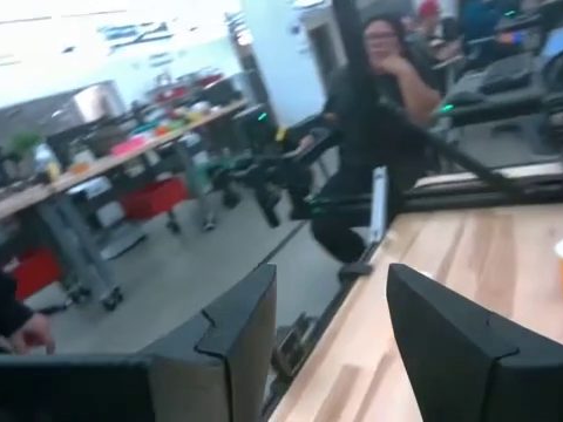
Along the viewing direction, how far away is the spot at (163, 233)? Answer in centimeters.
The depth is 422.8 cm.
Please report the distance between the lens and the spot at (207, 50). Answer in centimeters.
483.3 cm from the camera.
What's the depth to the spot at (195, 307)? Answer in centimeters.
Somewhere near 250.7 cm.
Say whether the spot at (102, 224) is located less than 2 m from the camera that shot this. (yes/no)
No
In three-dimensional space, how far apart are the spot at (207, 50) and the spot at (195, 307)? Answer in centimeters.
Around 354.3 cm.
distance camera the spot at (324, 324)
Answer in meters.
0.554 m from the camera.
